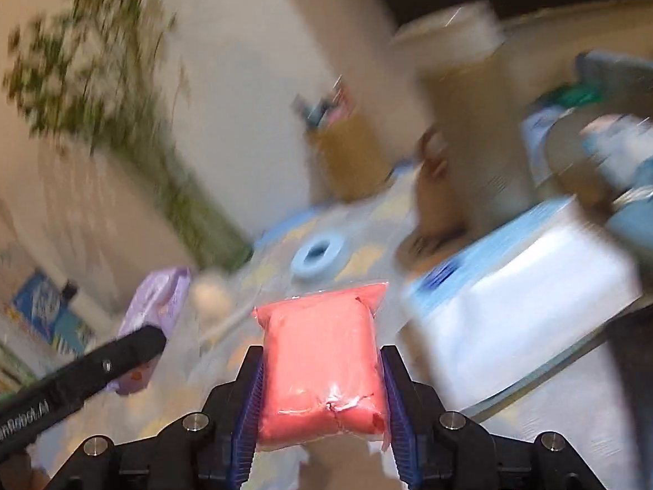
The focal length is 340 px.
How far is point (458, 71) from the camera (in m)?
0.162
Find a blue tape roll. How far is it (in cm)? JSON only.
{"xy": [322, 256], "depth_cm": 37.1}
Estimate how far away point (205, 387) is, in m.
0.325
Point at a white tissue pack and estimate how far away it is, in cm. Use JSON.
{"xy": [520, 296], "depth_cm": 16.2}
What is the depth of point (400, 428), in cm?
7.9
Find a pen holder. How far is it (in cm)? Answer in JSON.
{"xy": [356, 170], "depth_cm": 44.2}
